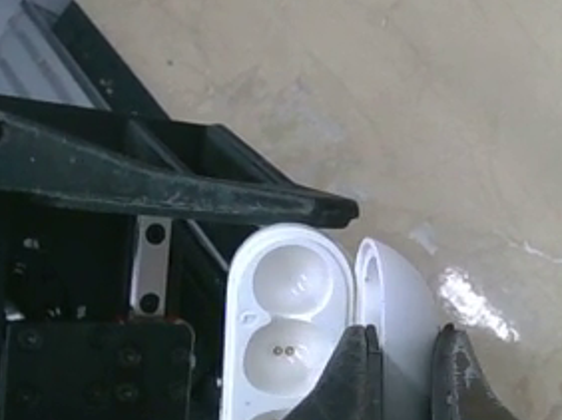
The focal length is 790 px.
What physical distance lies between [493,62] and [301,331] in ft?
0.996

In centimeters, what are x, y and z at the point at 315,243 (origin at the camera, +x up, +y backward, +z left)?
(-0.7, -15.1, -0.7)

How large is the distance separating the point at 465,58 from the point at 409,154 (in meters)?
0.061

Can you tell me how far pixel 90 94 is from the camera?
2.066 ft

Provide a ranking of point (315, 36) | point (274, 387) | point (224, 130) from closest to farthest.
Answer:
point (274, 387), point (224, 130), point (315, 36)

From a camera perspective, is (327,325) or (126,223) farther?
(126,223)

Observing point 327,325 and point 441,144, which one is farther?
point 441,144

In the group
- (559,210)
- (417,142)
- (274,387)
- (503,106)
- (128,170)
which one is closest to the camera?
(274,387)

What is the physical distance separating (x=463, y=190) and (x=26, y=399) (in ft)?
0.865

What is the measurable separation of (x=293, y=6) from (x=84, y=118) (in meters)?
0.335

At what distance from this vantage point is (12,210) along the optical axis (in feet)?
0.689

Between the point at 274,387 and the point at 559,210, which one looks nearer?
the point at 274,387

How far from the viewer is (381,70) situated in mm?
462

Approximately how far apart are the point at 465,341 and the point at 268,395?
1.56 inches

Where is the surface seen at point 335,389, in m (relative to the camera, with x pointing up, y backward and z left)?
(-0.025, -0.108, -0.008)

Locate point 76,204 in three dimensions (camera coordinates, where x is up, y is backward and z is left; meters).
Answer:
(0.001, -0.175, 0.042)

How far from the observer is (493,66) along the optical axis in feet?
1.358

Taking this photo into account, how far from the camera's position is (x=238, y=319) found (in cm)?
14.8

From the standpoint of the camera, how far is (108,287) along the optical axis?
0.756 ft

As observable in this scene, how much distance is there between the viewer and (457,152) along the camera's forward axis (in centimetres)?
41.5

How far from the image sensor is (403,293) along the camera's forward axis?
0.451ft

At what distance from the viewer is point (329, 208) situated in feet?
0.520

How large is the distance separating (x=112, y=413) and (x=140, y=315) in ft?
0.091
